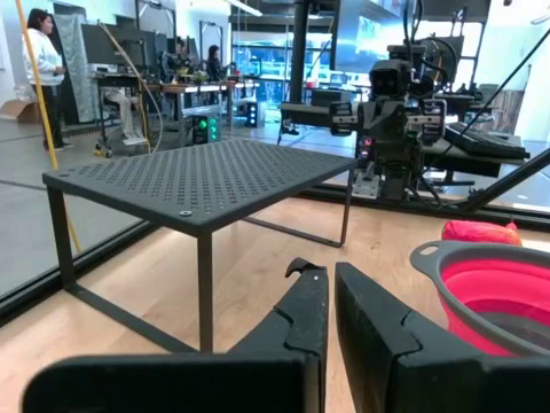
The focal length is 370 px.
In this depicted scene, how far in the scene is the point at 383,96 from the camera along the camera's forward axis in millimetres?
576

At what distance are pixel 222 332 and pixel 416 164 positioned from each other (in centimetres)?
50.9

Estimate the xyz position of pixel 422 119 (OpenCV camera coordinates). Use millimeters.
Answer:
(228, -134, 563)

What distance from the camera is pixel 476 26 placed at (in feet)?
13.75

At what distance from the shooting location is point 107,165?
0.42 m

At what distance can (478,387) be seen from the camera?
3.6 centimetres

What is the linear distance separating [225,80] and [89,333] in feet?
14.54

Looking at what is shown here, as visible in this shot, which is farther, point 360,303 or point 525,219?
point 525,219

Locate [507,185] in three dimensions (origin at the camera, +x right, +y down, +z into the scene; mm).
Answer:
(425, -39, 656)

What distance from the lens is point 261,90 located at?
4.46m

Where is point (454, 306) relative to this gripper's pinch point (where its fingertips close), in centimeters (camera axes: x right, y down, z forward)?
(12.7, 5.9, 17.7)

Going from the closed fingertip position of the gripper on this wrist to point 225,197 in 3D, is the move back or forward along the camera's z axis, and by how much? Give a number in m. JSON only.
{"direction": "forward", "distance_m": 0.225}

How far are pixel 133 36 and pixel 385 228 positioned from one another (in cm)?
407.6

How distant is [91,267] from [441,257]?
1.333 feet

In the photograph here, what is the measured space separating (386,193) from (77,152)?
14.239 ft

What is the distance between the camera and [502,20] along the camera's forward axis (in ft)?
13.31

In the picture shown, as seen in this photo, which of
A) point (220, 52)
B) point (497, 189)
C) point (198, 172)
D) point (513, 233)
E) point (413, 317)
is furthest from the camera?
point (220, 52)

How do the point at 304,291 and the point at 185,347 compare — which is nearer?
the point at 304,291

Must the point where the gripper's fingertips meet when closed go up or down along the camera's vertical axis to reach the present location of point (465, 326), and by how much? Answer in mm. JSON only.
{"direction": "down", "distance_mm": 73}

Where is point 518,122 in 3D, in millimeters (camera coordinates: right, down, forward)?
(2754, -953, 4045)

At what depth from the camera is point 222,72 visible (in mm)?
4452

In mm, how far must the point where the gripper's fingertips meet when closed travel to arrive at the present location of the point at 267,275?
374

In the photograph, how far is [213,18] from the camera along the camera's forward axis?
4359mm

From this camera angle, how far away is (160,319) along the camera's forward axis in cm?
38.1

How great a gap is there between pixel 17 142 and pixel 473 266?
5661mm

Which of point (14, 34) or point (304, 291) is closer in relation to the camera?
point (304, 291)

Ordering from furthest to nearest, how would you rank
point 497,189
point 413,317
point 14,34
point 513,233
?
1. point 14,34
2. point 497,189
3. point 513,233
4. point 413,317
